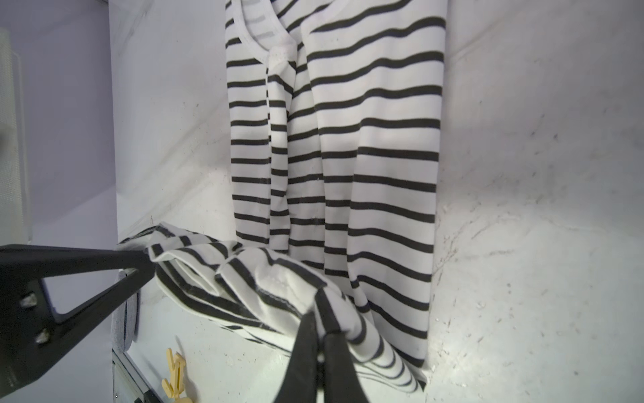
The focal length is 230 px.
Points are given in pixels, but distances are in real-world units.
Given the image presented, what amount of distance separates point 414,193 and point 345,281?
0.09 metres

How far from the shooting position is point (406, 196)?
0.15 m

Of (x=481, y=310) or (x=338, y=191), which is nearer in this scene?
(x=481, y=310)

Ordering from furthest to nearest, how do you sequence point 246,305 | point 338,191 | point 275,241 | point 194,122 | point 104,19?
point 104,19 > point 194,122 > point 275,241 > point 338,191 > point 246,305

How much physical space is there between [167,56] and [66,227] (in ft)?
1.33

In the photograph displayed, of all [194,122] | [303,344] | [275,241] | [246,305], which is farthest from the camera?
[194,122]

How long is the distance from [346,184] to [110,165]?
58.2 cm

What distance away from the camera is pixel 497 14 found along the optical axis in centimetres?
12.7

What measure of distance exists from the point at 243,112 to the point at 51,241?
51.9 centimetres

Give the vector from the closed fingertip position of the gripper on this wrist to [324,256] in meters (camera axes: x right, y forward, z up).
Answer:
(0.006, 0.105, 0.000)

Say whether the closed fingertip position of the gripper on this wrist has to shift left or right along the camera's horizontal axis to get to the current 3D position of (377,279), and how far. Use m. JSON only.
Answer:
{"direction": "right", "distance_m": 0.044}

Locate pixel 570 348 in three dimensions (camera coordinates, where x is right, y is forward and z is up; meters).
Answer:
(0.132, 0.119, -0.075)

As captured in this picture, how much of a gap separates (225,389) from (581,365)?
0.35 metres

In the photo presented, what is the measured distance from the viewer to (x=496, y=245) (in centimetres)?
13.3

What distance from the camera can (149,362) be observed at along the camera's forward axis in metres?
0.43

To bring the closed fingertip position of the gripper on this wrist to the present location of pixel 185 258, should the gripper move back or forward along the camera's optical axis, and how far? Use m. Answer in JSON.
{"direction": "forward", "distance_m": 0.038}

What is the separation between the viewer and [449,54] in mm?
140

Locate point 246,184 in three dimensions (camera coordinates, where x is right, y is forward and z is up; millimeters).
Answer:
(-78, 244, 10)

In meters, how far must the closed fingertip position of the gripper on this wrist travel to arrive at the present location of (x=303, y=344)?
0.02

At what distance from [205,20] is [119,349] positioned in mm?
562

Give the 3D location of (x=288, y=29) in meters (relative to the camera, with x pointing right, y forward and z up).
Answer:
(-0.026, 0.202, 0.138)

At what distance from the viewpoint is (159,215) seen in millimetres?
378

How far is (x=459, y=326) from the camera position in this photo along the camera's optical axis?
0.478 ft

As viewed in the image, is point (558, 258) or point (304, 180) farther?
point (304, 180)

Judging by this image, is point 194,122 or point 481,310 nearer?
point 481,310

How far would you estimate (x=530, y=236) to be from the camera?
0.410ft

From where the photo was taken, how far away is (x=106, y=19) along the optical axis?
1.567 feet
